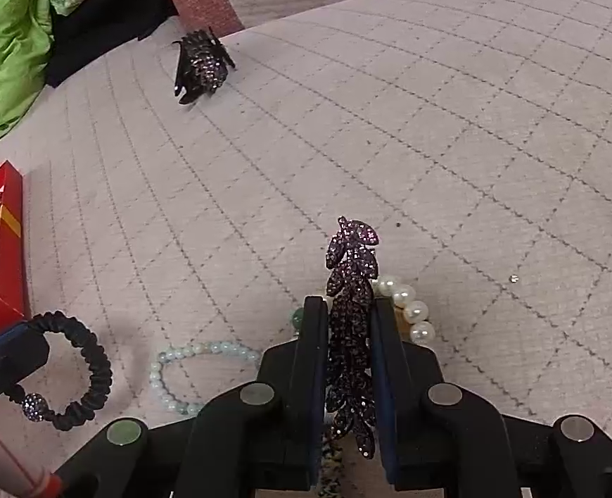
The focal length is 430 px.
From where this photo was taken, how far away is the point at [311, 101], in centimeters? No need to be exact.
About 29 cm.
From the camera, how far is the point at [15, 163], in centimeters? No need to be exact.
Close to 47 cm.
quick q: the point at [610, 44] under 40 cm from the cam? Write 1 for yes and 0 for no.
1
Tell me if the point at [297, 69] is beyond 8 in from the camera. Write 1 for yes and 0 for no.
1
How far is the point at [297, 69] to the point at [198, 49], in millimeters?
Approximately 92 mm.
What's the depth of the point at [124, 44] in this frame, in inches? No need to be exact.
I'd estimate 21 in.
